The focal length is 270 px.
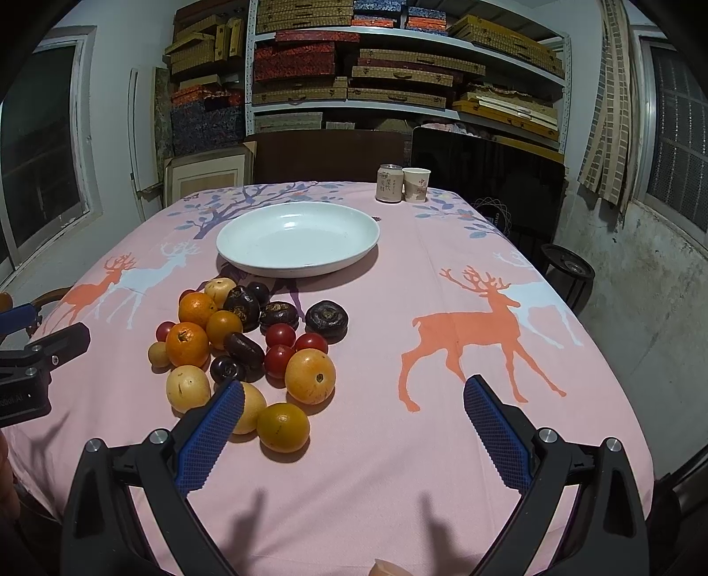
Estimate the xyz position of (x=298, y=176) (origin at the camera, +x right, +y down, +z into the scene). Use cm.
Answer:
(-32.7, -70.5, 139.5)

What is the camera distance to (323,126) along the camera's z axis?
1.306 meters

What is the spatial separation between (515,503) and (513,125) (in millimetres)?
1698

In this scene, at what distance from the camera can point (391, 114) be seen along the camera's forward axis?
127.8 cm

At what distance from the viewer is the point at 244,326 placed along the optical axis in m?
0.273

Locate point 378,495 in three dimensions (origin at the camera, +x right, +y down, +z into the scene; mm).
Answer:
(15, 133, 153)

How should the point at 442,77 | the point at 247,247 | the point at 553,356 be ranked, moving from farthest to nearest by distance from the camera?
the point at 442,77, the point at 247,247, the point at 553,356

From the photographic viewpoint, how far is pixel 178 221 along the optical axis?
528 millimetres

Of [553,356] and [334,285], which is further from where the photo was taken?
[334,285]

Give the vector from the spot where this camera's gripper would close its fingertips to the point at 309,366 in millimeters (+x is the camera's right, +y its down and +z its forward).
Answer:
(-37, 13, 75)

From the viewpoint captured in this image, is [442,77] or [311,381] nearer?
[311,381]

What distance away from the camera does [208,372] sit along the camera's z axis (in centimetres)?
22.8

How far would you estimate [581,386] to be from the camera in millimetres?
213

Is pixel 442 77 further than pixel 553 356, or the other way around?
pixel 442 77

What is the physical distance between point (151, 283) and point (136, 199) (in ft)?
4.715

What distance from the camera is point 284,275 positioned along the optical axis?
0.326m

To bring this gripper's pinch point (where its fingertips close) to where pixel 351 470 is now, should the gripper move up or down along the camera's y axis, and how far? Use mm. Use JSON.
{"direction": "down", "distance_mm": 84}

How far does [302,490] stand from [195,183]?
1727 millimetres

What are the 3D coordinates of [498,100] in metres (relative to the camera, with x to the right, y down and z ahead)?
(0.794, -1.123, 1.053)

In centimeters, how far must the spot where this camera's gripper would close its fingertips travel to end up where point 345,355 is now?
13.2

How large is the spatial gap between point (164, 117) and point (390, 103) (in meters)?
1.451

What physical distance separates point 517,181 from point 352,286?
146.4cm

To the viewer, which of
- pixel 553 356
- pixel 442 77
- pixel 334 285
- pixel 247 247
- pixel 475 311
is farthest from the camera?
pixel 442 77

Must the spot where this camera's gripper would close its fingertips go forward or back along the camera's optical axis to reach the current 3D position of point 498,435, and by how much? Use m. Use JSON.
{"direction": "back", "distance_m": 0.056}

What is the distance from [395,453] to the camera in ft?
0.592

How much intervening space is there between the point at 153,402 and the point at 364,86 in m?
1.592

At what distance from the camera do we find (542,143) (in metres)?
1.173
